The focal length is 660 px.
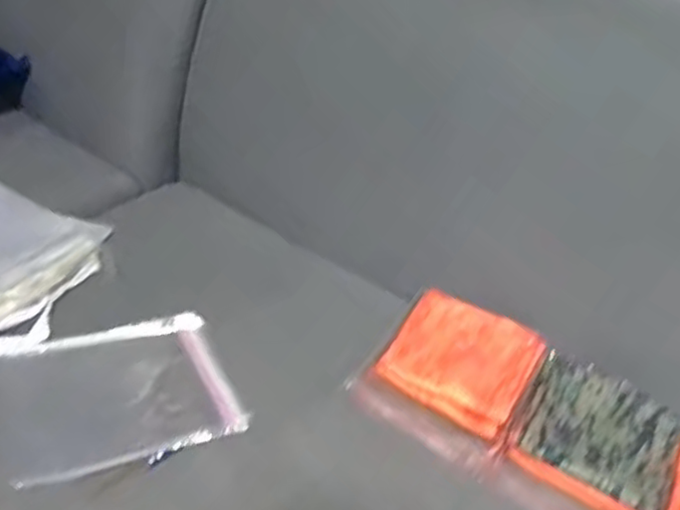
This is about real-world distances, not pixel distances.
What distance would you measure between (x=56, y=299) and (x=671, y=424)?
22.82 inches

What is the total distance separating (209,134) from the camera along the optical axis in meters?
0.83

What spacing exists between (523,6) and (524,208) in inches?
8.32

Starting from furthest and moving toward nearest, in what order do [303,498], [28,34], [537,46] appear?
[28,34], [537,46], [303,498]

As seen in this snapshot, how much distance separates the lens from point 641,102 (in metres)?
0.72

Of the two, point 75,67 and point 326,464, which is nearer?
point 326,464

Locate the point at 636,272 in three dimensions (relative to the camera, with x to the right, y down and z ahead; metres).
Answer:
(0.327, 0.019, 0.732)

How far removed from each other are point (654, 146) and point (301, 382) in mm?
462

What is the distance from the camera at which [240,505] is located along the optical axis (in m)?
0.47

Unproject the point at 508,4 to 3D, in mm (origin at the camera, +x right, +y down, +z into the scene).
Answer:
(172, -256, 682)

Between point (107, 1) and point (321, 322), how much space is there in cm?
87.0

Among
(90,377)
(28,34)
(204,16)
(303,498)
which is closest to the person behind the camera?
(303,498)

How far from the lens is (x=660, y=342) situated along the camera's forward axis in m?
0.71

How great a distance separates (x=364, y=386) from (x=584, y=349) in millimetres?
282

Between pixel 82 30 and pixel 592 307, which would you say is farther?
pixel 82 30

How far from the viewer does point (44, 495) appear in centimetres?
46.1

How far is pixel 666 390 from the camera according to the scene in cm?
69.9

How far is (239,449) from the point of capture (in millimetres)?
515

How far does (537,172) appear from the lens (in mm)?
733

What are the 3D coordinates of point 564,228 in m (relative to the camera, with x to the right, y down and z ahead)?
(0.249, -0.029, 0.740)

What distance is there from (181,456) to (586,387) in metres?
0.36

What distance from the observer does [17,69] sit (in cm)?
93.0

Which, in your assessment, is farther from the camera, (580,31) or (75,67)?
(75,67)
